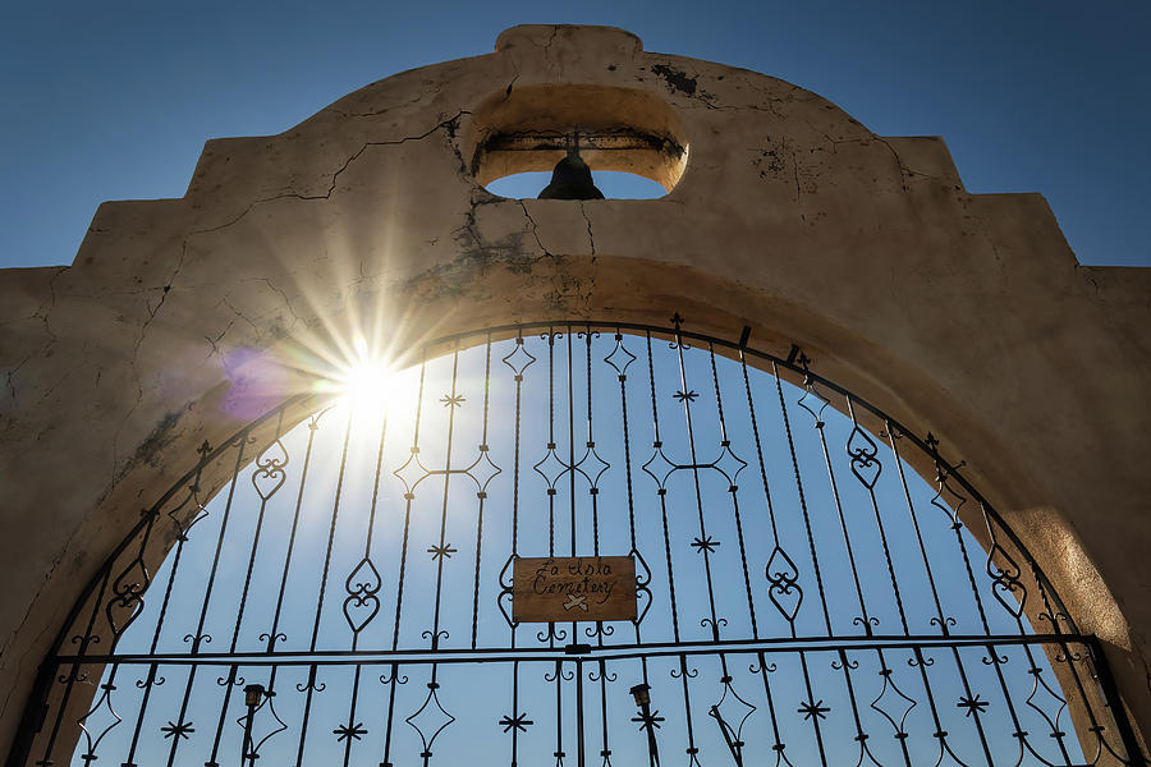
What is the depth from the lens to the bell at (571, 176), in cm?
442.2
